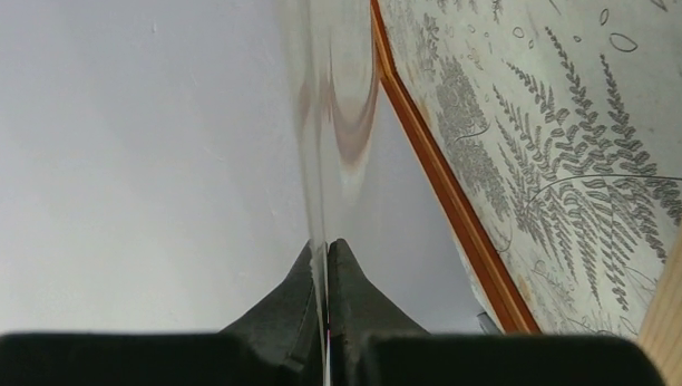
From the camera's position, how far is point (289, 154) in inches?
26.09

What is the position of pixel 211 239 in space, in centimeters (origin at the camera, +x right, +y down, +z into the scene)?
(-18.5, 6.6, 68.0)

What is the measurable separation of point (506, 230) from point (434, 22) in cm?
13.2

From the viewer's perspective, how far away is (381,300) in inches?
3.73

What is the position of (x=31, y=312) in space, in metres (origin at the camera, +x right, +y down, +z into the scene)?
(-0.464, 0.180, 0.707)

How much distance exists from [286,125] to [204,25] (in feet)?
0.586

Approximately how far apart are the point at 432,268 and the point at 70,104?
561 mm

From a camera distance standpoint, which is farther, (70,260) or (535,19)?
(70,260)

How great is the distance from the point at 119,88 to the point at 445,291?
1.758ft

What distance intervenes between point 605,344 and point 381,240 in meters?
0.629

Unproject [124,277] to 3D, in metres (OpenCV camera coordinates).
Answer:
(-0.316, 0.123, 0.693)

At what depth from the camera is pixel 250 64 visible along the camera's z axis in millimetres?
656

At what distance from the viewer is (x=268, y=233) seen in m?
0.674

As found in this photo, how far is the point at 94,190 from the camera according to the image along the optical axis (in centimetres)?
68.5

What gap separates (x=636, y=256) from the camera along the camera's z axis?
0.145m

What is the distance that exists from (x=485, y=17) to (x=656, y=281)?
11.4cm

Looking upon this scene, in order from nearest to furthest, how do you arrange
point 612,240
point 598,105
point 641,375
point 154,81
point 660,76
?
point 641,375 < point 660,76 < point 598,105 < point 612,240 < point 154,81

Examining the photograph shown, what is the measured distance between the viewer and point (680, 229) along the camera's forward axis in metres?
0.115

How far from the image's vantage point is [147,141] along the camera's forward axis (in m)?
0.674

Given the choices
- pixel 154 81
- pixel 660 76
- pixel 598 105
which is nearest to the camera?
pixel 660 76

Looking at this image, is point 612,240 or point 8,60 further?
point 8,60

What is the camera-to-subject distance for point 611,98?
0.412ft

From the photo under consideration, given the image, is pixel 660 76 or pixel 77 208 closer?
pixel 660 76
